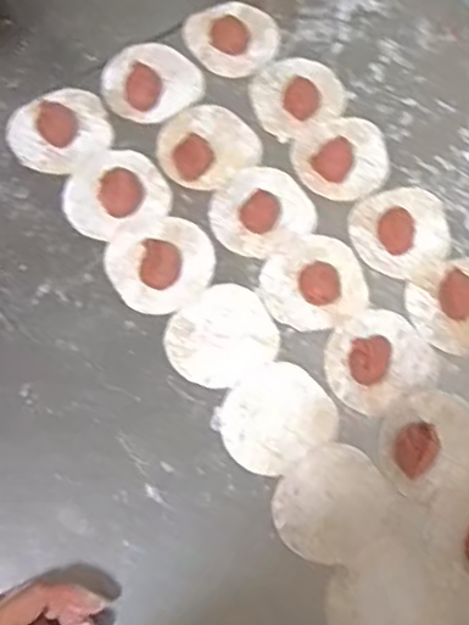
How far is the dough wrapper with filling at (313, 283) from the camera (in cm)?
59.3
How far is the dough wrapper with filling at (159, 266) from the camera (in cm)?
59.4
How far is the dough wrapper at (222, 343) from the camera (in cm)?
58.0
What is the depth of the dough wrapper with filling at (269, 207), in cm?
61.8
